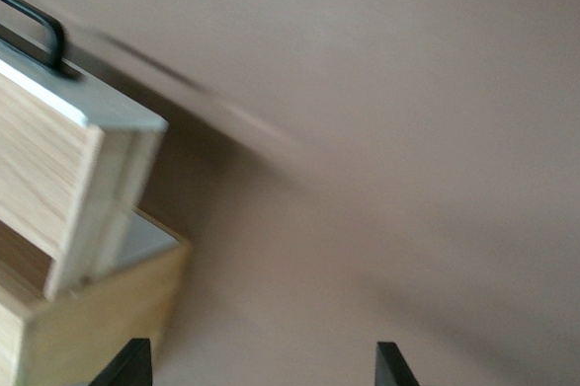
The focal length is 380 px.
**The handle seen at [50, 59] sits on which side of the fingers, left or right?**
left

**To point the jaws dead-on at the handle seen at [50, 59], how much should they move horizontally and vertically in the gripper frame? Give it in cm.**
19.4 centimetres to the left, 16.9 centimetres up

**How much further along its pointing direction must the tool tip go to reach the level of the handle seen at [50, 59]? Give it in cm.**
about 18.3 centimetres

